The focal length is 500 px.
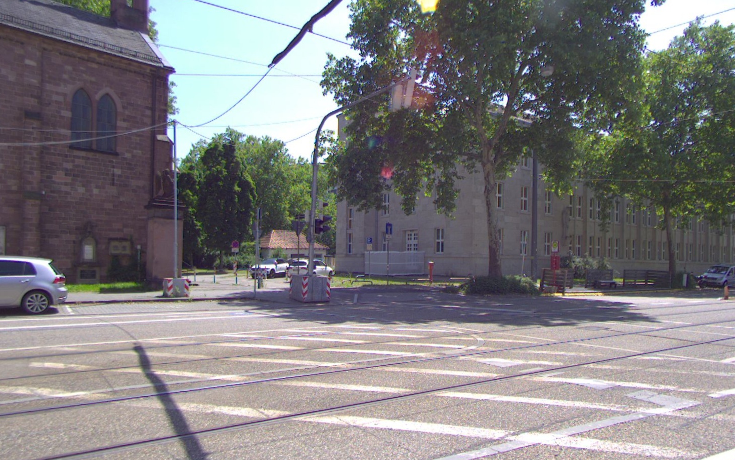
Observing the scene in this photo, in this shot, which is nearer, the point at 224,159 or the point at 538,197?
the point at 538,197

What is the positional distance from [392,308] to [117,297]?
29.6 feet

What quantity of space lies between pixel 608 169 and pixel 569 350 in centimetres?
3306

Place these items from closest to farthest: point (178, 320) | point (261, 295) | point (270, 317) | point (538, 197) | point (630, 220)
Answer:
point (178, 320) → point (270, 317) → point (261, 295) → point (538, 197) → point (630, 220)

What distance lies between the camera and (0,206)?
61.3 feet

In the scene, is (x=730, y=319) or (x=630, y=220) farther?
(x=630, y=220)

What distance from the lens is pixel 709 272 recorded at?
3977 cm

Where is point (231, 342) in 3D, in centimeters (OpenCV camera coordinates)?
(-231, 183, 833)

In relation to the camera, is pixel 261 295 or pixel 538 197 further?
pixel 538 197

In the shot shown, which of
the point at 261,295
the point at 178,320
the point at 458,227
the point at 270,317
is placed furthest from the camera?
the point at 458,227

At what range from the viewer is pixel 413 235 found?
43.7 meters

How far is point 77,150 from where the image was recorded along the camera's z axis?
20.5 metres

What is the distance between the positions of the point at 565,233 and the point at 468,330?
3742 centimetres

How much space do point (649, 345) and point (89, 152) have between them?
834 inches

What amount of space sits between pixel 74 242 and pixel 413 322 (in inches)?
626

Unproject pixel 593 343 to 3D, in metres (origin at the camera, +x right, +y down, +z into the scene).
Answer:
(4.09, 1.97, 9.02)

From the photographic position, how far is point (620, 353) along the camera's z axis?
26.2ft

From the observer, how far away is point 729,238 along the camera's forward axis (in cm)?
6815

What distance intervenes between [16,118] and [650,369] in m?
22.1

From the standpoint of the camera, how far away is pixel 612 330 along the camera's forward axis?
1093 centimetres

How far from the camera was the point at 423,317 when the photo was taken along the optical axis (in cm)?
1274

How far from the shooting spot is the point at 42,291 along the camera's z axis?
522 inches

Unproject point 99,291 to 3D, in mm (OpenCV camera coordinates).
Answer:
(-9893, 2168, 18117)
